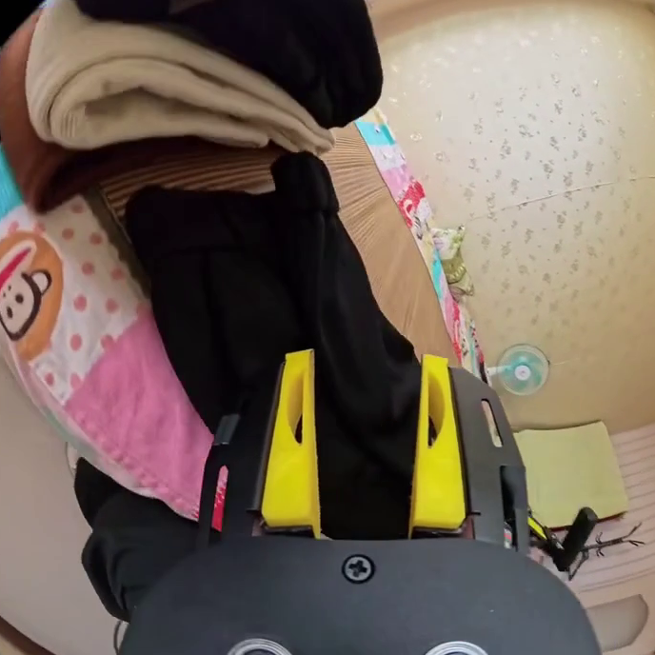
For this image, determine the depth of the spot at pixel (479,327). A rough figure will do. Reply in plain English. 2.1 m from the camera.
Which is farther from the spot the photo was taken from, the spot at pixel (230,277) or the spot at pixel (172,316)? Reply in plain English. Farther: the spot at pixel (230,277)
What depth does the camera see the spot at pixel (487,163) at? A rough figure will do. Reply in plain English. Roughly 1.4 m.
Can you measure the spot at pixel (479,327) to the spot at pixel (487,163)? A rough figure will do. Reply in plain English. ~1.3 m
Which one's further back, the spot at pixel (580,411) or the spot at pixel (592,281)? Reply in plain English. The spot at pixel (580,411) is further.
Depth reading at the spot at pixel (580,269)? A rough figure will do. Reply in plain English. Close to 1.4 m.
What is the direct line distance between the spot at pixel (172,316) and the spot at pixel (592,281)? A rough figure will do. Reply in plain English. Best guess: 2.5 m.
